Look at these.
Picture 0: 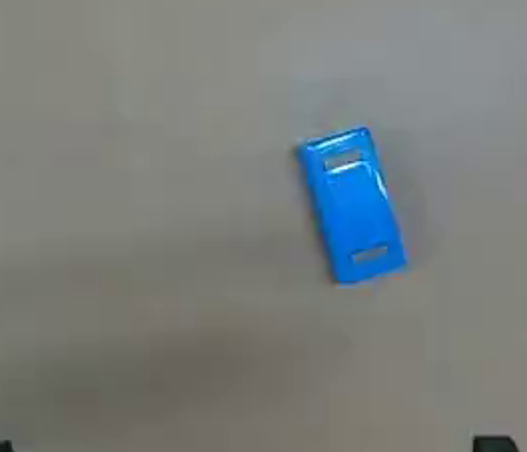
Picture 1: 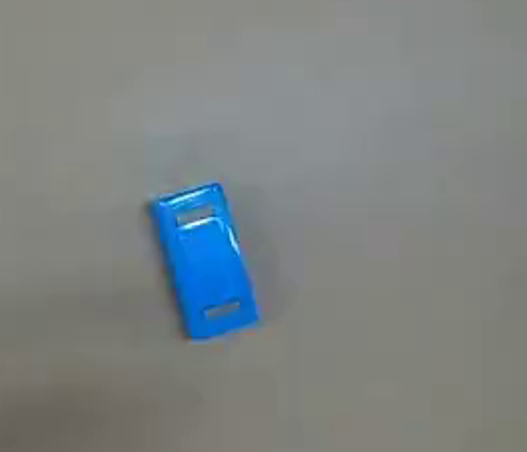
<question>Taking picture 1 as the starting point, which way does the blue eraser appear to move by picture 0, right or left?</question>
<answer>right</answer>
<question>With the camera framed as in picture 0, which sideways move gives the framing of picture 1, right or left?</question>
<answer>right</answer>
